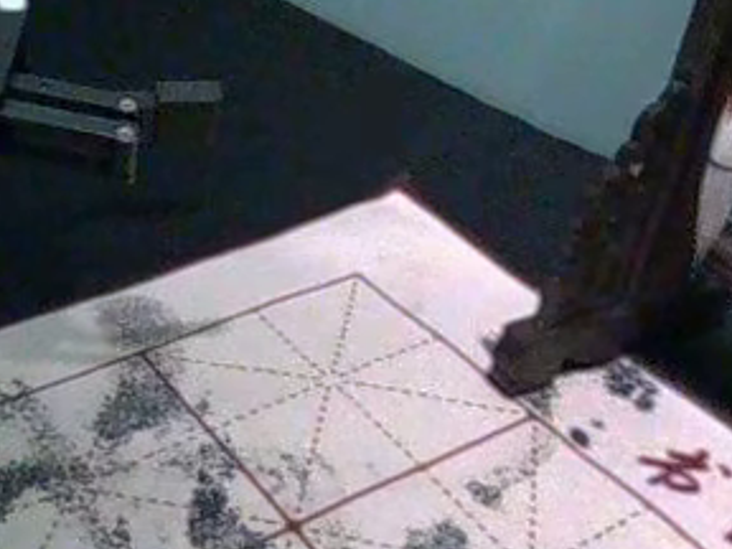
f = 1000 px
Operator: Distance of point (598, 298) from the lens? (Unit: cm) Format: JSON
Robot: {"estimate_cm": 35.2}
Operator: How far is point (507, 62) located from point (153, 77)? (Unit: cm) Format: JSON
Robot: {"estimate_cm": 18.8}
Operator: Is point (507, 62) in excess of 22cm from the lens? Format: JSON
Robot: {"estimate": true}
